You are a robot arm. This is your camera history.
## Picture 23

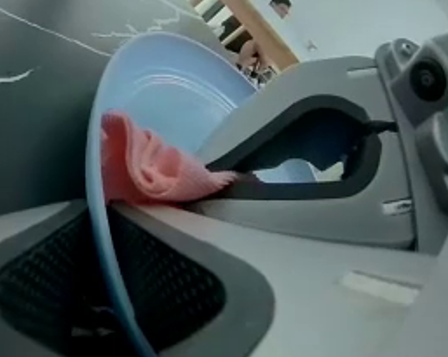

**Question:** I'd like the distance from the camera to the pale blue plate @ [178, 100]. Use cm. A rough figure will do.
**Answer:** 19cm

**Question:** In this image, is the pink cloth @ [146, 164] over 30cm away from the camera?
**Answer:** no

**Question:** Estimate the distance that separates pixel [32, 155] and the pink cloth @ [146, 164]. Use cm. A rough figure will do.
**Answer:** 5cm

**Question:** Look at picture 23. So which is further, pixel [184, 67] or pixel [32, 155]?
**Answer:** pixel [184, 67]

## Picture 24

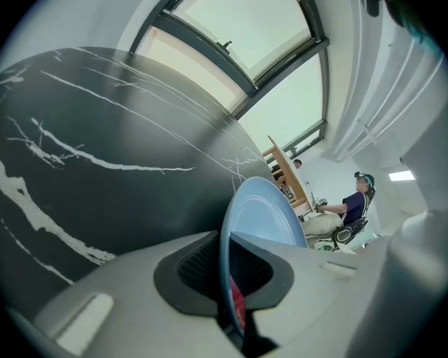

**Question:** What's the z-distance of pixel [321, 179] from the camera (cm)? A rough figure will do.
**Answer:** 264cm

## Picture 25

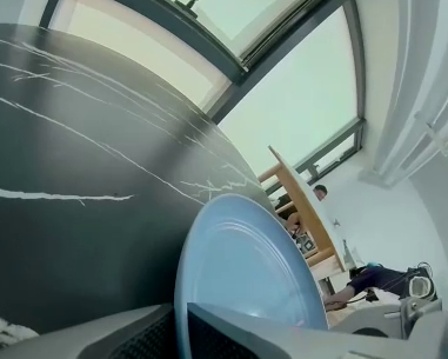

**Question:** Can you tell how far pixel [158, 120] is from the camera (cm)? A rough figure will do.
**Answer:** 26cm

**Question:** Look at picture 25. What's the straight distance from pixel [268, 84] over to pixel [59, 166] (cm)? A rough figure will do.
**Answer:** 130cm

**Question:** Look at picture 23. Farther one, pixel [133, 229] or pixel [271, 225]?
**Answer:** pixel [271, 225]

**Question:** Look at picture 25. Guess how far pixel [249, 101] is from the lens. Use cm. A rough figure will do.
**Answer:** 121cm

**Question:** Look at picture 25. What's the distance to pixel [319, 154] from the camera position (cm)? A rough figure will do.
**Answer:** 237cm

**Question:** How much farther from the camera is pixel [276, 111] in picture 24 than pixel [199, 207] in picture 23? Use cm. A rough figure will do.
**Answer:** 104cm

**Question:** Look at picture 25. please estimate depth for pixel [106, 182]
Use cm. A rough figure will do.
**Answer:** 12cm

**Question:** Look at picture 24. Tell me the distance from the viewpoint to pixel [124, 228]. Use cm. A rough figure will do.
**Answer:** 6cm

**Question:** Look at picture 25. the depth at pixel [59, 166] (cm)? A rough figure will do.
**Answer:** 9cm

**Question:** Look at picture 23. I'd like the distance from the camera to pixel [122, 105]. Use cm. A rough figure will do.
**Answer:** 14cm

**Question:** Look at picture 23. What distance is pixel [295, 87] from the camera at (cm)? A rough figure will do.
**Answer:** 14cm

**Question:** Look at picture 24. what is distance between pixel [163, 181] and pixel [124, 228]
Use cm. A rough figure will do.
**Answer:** 5cm

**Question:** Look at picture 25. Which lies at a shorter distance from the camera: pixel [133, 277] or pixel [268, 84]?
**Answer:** pixel [133, 277]

